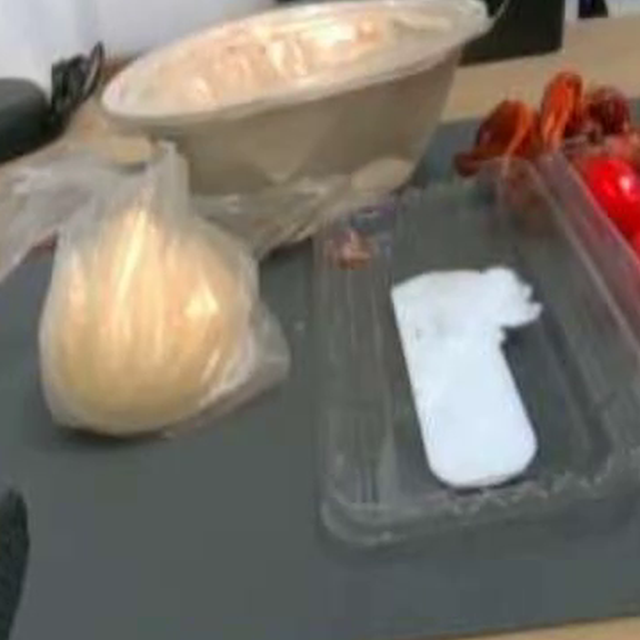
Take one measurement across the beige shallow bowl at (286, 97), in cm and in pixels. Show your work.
Actual size ~ 16.5 cm
Edges: (104, 105), (448, 91)
Apparent size = sqrt((448 - 104)**2 + (105 - 91)**2) = 344 px
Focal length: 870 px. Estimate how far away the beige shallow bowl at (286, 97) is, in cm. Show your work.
Distance from the camera = focal length * actual size / apparent size = 870 * 16.5 / 344 = 41.7 cm
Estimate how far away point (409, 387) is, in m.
0.31
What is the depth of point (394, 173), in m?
0.44
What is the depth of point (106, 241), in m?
0.31
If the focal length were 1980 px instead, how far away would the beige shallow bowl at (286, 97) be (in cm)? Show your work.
Distance from the camera = focal length * actual size / apparent size = 1980 * 16.5 / 344 = 95.0 cm
